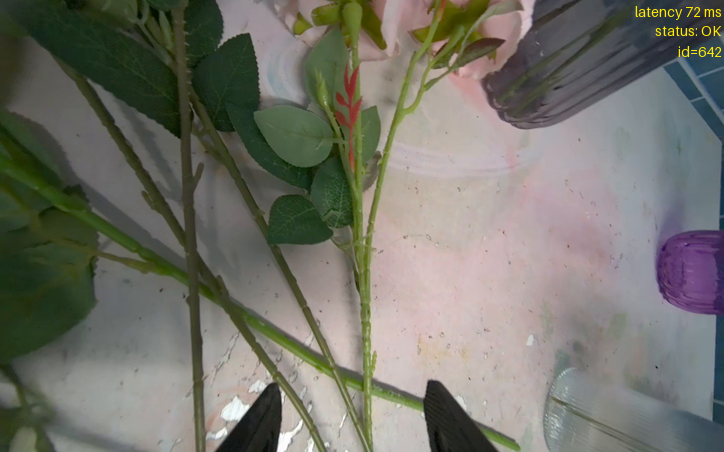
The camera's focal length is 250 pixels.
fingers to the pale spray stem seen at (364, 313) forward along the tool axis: 2.1 inches.
